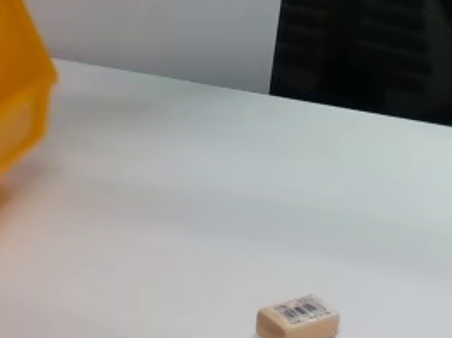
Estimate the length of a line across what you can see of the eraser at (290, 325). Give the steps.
Actual span: about 3.5 cm
Edges: (261, 335), (334, 311)
Span in pixels = sqrt((334 - 261)^2 + (335 - 311)^2) = 77 px
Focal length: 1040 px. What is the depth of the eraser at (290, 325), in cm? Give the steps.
Distance = focal length * actual span / span in pixels = 1040 * 3.5 / 77 = 47.3 cm
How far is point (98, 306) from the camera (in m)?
0.478
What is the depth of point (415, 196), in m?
0.656
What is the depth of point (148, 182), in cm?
62.0
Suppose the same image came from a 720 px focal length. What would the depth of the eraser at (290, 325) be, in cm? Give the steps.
Distance = focal length * actual span / span in pixels = 720 * 3.5 / 77 = 32.7 cm
